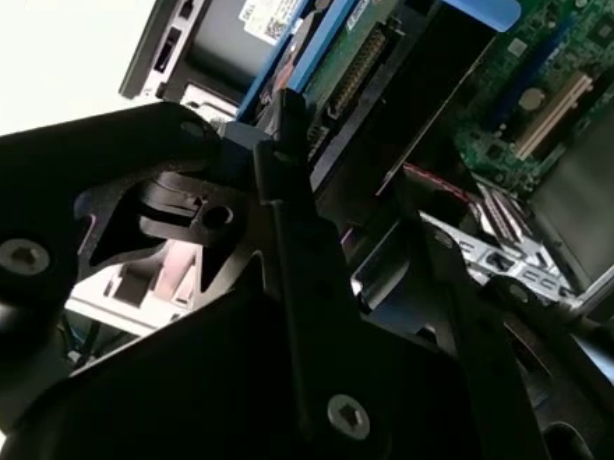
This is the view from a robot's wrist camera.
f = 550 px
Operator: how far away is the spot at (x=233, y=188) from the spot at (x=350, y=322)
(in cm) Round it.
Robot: Looks like 4 cm.
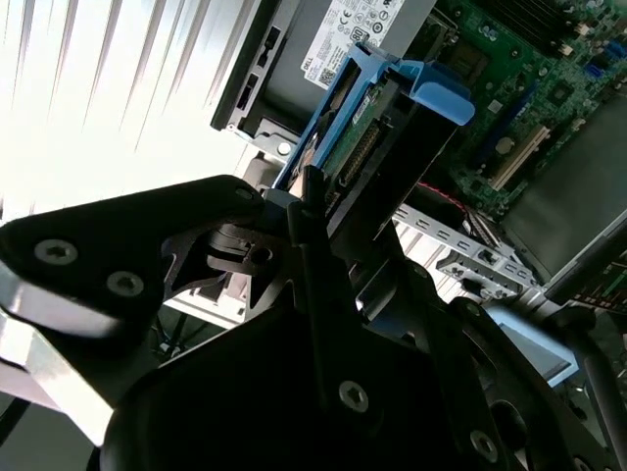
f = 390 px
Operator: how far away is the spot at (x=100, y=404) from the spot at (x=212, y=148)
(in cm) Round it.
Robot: Looks like 44 cm.
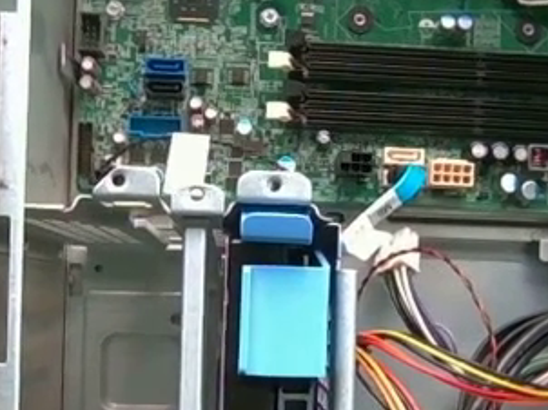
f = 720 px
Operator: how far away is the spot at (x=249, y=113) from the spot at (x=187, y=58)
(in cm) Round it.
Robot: Looks like 4 cm.
